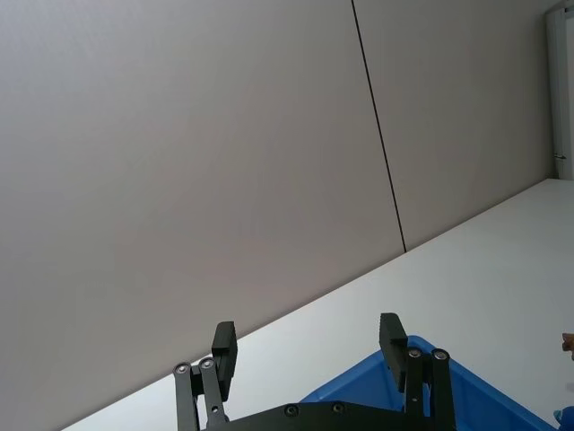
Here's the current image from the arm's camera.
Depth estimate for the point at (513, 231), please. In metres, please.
around 0.638 metres
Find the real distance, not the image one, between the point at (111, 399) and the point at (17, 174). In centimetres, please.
around 32.2 centimetres
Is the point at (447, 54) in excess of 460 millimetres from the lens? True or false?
true
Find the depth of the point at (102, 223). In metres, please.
around 0.450 metres
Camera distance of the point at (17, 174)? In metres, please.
around 0.404 metres
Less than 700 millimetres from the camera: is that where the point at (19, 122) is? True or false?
true
